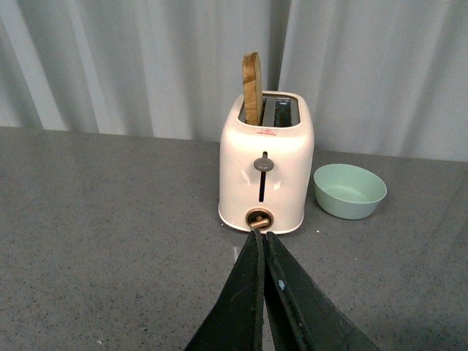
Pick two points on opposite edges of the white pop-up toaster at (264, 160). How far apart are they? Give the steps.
Real span ≈ 11.9 cm
Opposite edges: (220, 157), (311, 165)
Span in pixels = sqrt((311 - 220)^2 + (165 - 157)^2) = 91 px
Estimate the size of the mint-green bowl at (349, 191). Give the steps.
Real span ≈ 11.6 cm
Opposite edges: (315, 191), (386, 191)
Span in pixels = 386 - 315 = 71 px
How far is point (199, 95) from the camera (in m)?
0.690
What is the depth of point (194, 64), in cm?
64.8
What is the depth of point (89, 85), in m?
0.675
